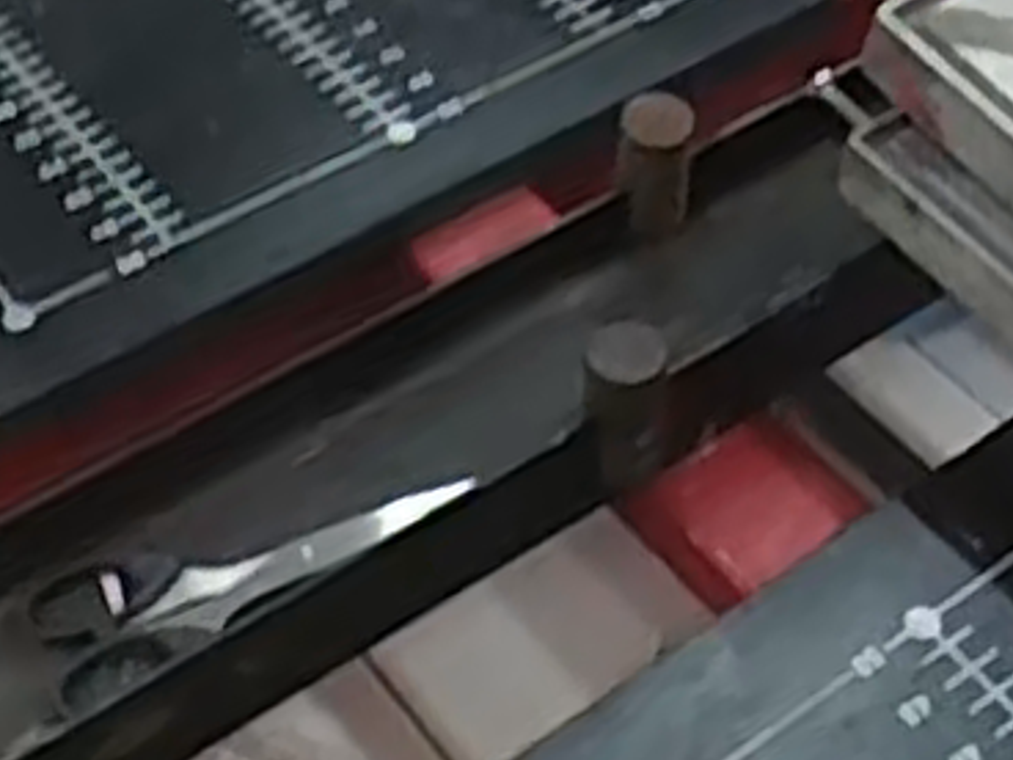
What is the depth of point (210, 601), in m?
0.545
